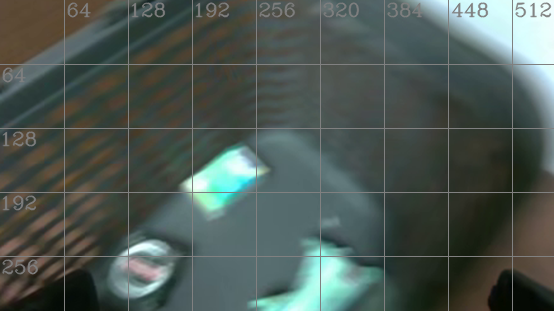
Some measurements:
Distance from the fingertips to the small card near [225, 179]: 15.4 inches.
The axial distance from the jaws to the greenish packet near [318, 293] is 9.5 inches.
